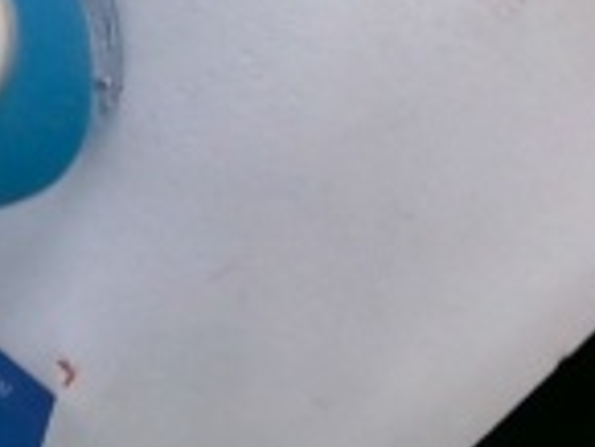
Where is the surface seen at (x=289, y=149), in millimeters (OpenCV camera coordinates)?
(-4, -27, 337)

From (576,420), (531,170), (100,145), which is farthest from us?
(576,420)

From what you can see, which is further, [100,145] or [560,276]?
[560,276]

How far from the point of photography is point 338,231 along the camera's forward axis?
1.136 ft

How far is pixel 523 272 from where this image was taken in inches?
14.25

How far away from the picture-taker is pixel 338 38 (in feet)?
1.088

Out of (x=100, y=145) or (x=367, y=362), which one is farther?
(x=367, y=362)

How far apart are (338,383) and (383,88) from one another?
116mm

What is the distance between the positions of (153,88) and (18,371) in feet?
0.387

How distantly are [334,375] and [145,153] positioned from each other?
11.6cm

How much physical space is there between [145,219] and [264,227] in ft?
0.149

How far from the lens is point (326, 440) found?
36.3 cm

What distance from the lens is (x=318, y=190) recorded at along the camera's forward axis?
34.2 centimetres

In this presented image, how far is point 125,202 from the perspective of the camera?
0.330 metres

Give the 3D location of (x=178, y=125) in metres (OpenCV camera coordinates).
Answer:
(-0.045, -0.036, 0.328)

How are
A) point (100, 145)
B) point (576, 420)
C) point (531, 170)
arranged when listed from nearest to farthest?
point (100, 145), point (531, 170), point (576, 420)

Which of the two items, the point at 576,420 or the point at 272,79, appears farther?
the point at 576,420

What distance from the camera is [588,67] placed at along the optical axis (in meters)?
0.348

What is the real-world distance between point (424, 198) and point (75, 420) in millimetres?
161

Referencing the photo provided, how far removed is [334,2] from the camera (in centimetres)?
32.9

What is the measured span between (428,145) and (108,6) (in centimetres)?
12.8

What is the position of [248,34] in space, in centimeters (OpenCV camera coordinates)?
(-1.9, -6.8, 32.6)

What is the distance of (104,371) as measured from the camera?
13.46 inches
